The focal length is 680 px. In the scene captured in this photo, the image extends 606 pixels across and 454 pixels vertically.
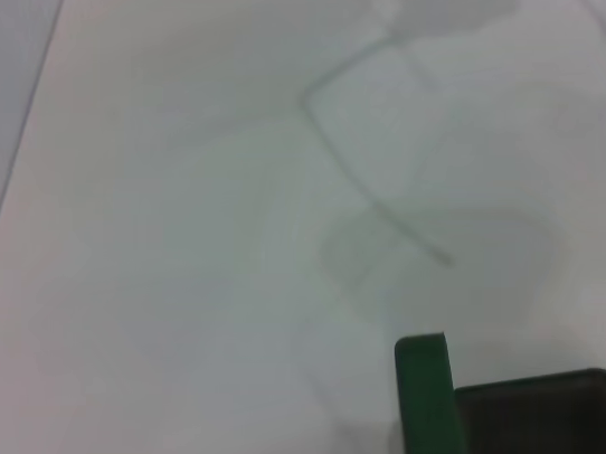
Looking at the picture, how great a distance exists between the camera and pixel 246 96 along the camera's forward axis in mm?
417

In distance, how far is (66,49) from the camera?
0.505 metres

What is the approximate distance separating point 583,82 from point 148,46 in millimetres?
280

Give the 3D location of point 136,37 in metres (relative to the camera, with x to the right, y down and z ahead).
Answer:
(-0.116, -0.132, 0.477)

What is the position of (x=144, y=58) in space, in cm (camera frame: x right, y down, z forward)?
(-10.7, -11.5, 46.3)

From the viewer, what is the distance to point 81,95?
0.477m

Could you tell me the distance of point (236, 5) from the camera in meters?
0.451

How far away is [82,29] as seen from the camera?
0.509m

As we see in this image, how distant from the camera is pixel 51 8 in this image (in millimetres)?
531

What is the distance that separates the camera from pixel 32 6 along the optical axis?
51.3 cm

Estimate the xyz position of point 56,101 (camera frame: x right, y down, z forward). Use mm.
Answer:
(-176, -90, 487)

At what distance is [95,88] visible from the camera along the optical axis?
0.473 meters

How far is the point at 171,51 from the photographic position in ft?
1.496
